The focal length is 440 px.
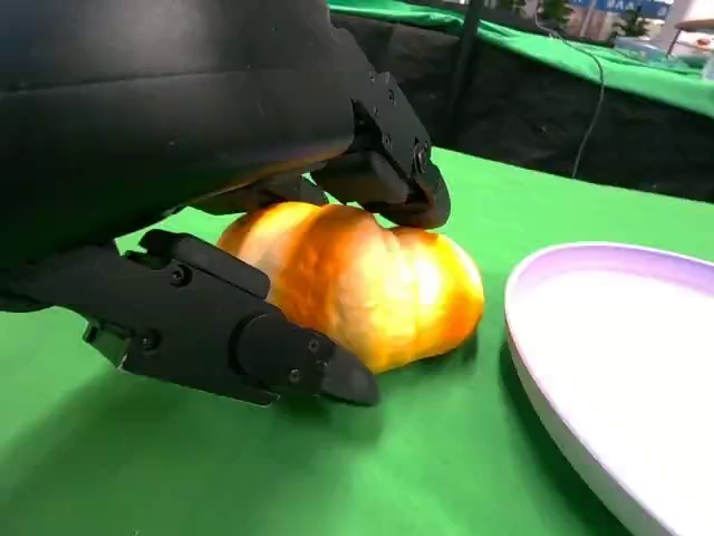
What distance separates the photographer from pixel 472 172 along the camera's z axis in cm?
40.0

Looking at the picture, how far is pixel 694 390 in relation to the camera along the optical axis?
17.5cm

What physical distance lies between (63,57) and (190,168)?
0.062 feet

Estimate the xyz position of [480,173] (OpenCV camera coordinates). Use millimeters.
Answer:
(107, -88, 400)

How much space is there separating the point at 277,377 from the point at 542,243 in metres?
0.233

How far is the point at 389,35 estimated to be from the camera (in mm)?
744

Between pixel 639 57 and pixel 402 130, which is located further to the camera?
pixel 639 57

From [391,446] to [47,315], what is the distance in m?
0.133

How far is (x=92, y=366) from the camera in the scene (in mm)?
143

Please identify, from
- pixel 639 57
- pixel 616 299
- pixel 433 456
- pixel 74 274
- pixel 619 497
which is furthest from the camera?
pixel 639 57

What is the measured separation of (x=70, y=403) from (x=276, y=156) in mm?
110

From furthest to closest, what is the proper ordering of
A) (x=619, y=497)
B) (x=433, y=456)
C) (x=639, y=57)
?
(x=639, y=57) → (x=433, y=456) → (x=619, y=497)

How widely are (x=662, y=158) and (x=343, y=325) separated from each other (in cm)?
79.8

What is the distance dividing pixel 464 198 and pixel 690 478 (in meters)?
0.234

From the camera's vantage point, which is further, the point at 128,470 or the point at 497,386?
the point at 497,386

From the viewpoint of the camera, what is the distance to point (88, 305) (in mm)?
72

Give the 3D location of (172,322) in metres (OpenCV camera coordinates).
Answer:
(-0.036, 0.010, 0.083)

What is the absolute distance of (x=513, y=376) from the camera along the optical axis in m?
0.169

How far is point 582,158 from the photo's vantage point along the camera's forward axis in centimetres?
74.6

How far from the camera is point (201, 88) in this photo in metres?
0.063

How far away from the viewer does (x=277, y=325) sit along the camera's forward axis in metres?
0.096

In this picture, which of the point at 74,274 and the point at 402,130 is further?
the point at 402,130

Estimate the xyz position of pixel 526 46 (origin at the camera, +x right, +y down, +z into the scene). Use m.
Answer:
(0.264, -0.363, 0.705)
